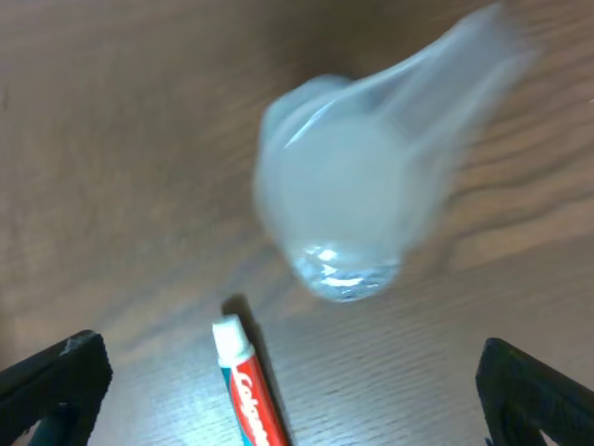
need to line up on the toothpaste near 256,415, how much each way 1.8 centimetres left / 12.5 centimetres down
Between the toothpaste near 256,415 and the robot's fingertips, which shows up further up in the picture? the robot's fingertips
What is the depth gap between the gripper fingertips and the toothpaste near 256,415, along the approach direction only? 9.1 centimetres
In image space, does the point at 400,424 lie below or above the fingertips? below
